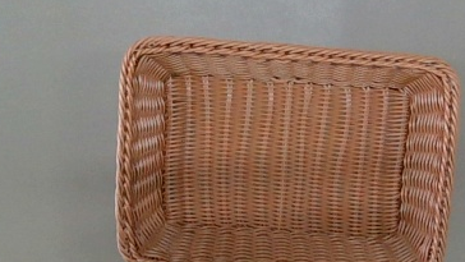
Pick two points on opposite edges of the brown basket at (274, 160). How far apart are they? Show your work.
Real size ≈ 33.9 cm
Opposite edges: (118, 151), (451, 173)
Size in the image = √((451 - 118)² + (173 - 151)²) = 334 px
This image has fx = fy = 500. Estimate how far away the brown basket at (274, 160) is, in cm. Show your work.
Distance from the camera = focal length × real size / size in the image = 500 × 33.9 / 334 = 50.7 cm
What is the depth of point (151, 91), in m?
0.53
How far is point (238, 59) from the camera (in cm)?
50.9
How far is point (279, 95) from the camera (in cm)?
55.4
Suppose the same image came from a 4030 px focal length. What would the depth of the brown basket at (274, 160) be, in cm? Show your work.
Distance from the camera = focal length × real size / size in the image = 4030 × 33.9 / 334 = 409.0 cm
